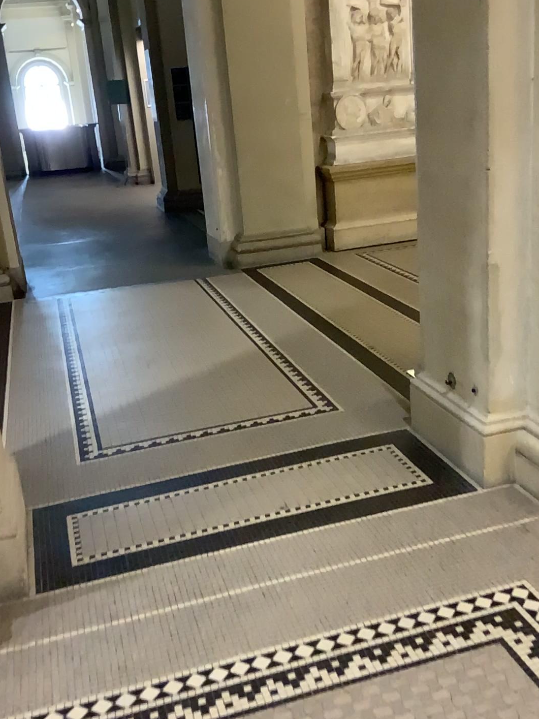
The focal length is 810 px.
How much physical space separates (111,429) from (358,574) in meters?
1.69

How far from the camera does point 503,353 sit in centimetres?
296

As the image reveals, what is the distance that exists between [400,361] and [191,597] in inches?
90.4

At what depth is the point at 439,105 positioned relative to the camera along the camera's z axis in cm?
290

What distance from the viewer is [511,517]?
2814 millimetres

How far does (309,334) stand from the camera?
4933 mm

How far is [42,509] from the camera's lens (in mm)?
3207

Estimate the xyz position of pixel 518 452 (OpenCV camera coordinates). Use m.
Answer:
(0.91, 0.34, 2.95)

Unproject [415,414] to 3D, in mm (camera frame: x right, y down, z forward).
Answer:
(634, 238, 3508)

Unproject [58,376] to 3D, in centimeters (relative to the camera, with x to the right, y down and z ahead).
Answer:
(-120, 10, 462)

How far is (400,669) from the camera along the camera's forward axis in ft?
7.11

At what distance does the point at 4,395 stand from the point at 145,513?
169 centimetres

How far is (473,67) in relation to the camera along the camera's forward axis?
263cm

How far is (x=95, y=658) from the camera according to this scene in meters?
2.32

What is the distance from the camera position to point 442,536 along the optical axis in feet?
9.02

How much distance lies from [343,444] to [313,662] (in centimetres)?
139

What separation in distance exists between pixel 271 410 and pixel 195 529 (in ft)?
3.58
